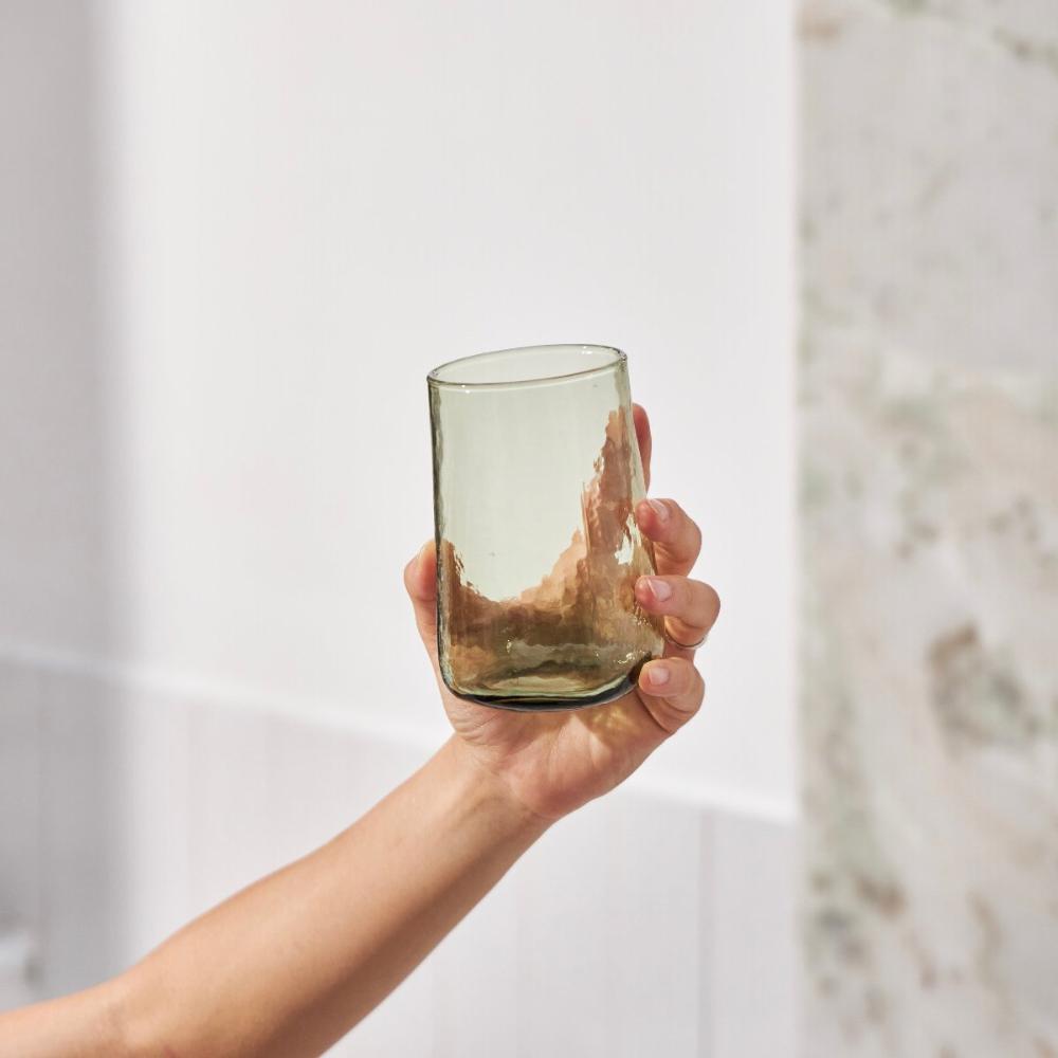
[request] The green glass tumbler at x=539, y=529: how wide? No need to be exact.
[reply] 69mm.
[request] Say how far the glass rim at x=526, y=382 is from the green glass tumbler at x=539, y=529. No need to be exact.
[reply] 51mm.
[request] Which object is longer along its longest side, the glass rim at x=526, y=382 or the green glass tumbler at x=539, y=529?
[reply] The green glass tumbler.
